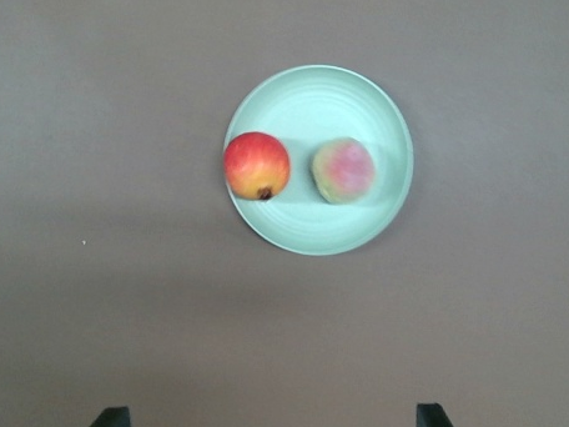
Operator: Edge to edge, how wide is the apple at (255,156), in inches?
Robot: approx. 2.9 inches
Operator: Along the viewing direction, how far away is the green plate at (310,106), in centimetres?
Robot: approx. 58.4 centimetres
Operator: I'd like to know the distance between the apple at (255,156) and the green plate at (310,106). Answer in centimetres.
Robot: approx. 11.9 centimetres
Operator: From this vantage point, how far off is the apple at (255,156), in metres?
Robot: approx. 0.510 metres
